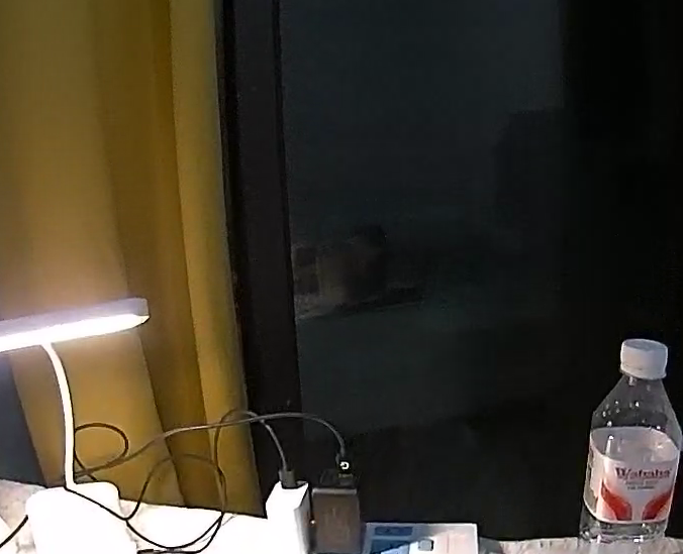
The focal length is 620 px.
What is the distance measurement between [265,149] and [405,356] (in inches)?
14.28

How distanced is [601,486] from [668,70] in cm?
76.9

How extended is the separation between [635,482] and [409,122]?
0.622 metres

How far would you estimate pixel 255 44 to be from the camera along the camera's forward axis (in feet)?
2.694

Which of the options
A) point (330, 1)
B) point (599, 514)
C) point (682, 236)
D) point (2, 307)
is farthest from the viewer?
point (682, 236)

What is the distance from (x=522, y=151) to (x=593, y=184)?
0.122 m

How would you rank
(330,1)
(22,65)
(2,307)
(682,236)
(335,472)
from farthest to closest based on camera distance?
(682,236)
(330,1)
(2,307)
(22,65)
(335,472)

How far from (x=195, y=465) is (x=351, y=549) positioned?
0.321 metres

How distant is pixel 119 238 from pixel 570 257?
0.637 metres

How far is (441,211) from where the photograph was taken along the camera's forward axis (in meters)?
0.886

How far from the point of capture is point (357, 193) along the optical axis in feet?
2.873

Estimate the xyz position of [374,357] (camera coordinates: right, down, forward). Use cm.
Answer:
(4.8, 11.9, 91.0)

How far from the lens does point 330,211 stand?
34.53 inches

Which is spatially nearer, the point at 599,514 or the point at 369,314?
the point at 599,514

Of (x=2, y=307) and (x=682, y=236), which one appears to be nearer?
(x=2, y=307)

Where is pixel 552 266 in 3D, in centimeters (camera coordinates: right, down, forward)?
(31.5, -2.4, 90.7)

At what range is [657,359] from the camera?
1.201ft

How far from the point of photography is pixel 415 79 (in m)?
0.857

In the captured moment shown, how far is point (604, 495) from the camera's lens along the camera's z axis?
0.375 m

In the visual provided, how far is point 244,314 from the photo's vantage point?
2.865ft

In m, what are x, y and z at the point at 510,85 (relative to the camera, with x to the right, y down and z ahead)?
(0.239, -0.292, 0.867)

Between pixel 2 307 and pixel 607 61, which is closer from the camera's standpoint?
pixel 2 307

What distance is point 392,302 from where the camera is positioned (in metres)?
0.901
